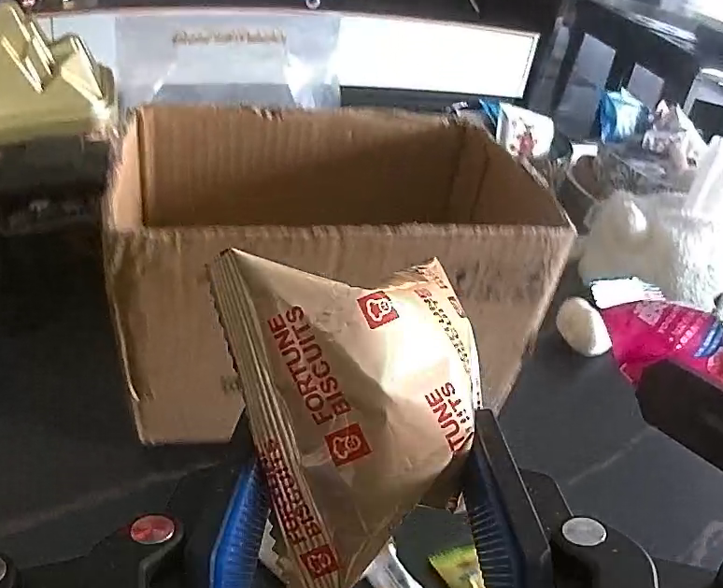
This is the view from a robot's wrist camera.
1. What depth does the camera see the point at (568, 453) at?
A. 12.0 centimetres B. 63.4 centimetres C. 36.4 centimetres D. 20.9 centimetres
C
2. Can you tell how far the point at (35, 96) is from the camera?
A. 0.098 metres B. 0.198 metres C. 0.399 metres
C
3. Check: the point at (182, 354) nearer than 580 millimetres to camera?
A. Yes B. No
A
